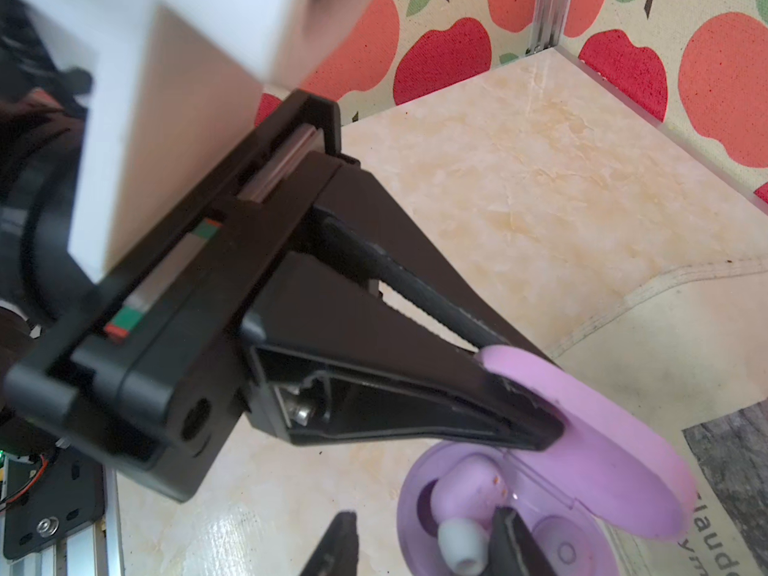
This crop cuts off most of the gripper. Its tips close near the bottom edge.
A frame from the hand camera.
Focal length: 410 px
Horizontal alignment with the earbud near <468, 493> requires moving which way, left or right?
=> right
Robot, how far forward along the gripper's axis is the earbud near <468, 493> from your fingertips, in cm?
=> 1.1
